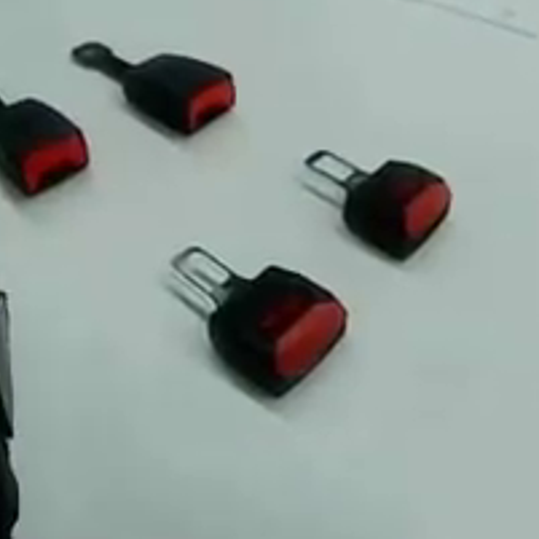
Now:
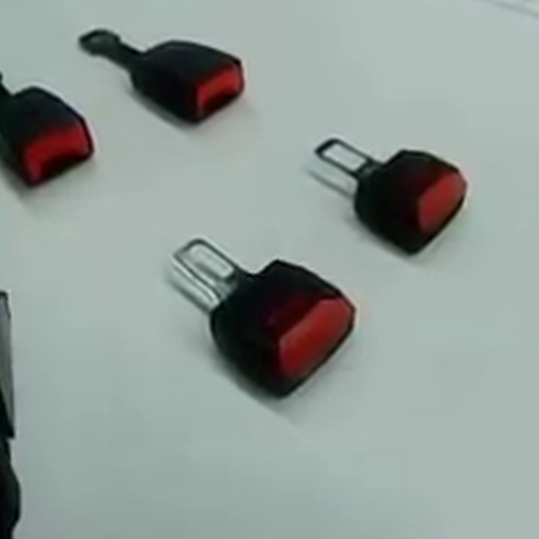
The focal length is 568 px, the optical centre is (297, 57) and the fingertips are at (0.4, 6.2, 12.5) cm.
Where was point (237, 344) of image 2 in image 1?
[234, 347]
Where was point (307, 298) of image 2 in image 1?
[301, 303]
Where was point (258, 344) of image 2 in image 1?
[256, 346]
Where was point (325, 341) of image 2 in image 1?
[319, 344]
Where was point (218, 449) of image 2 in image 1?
[216, 449]
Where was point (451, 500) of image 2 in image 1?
[445, 496]
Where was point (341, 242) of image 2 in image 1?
[332, 249]
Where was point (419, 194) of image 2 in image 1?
[406, 203]
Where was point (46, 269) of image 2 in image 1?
[43, 276]
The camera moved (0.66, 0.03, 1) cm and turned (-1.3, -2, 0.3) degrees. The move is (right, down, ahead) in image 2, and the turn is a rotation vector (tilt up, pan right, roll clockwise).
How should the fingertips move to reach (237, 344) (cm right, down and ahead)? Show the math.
Match in image 1: (234, 347)
Lens distortion: significant, but it mostly cancels in the depth
With the camera's turn undone = (234, 347) rotated by (1.3, 2, -0.3) degrees = (256, 330)
Disparity in x = 256 - 237 = 19 px
Pixels from centre = 256 - 297 = -41 px
Depth = (focal length * move right - pixels from centre * move ahead) / disparity = (568 * 0.66 - (-41) * 1) / 19 = (374.88 - (-41)) / 19 = 415.88 / 19 = 21.9 cm
Right of the camera ~ -2.5 cm
Down from the camera ~ 12.2 cm
Offset = (right, down, depth) - fingertips = (-2.5, 12.2, 21.9) - (0.4, 6.2, 12.5) = (-2.9, 6.0, 9.4) cm
Between the fingers? no
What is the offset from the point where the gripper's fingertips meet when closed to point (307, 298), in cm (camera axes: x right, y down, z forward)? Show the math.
Match in image 1: (301, 303)
Lens distortion: significant, but it mostly cancels in the depth
With the camera's turn undone = (301, 303) rotated by (1.3, 2, -0.3) degrees = (322, 288)
Disparity in x = 322 - 307 = 15 px
Pixels from centre = 322 - 297 = 25 px
Depth = (focal length * move right - pixels from centre * move ahead) / disparity = (568 * 0.66 - 25 * 1) / 15 = (374.88 - 25) / 15 = 349.88 / 15 = 23.3 cm
Right of the camera ~ 0.4 cm
Down from the camera ~ 10.6 cm
Offset = (right, down, depth) - fingertips = (0.4, 10.6, 23.3) - (0.4, 6.2, 12.5) = (0.0, 4.4, 10.8) cm
Between the fingers? no
